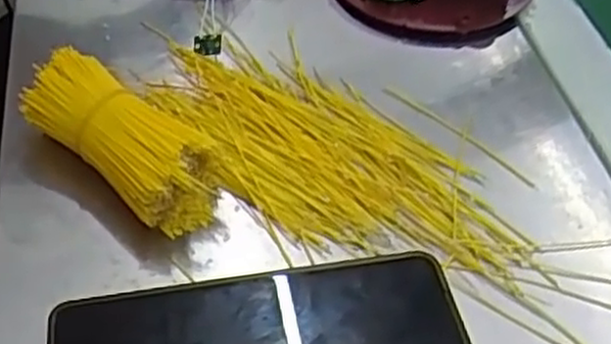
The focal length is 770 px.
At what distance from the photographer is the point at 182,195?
0.343m

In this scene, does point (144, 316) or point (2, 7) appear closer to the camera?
point (144, 316)

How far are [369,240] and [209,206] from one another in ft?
0.246

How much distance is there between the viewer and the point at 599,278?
0.349m

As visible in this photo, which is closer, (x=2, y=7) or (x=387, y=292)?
(x=387, y=292)

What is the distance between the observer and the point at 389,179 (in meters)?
0.370

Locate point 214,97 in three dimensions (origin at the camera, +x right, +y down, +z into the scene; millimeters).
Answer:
(-48, -39, 401)

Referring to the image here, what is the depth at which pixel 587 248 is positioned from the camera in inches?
14.15

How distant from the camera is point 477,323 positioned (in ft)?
1.087

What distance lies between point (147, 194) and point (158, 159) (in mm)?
16

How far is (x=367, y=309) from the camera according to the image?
31.2 cm

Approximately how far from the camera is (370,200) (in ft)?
1.187

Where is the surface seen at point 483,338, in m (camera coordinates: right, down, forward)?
(0.071, 0.068, 0.326)

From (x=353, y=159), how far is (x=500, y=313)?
3.73 inches

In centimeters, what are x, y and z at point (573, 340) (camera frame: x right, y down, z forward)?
(10.6, 6.8, 32.9)

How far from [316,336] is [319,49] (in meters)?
0.204

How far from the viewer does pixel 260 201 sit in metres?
0.363

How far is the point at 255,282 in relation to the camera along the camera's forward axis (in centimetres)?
31.7

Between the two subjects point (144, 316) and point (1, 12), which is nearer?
point (144, 316)

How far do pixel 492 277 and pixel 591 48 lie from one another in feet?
0.562

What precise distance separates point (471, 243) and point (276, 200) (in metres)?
0.088
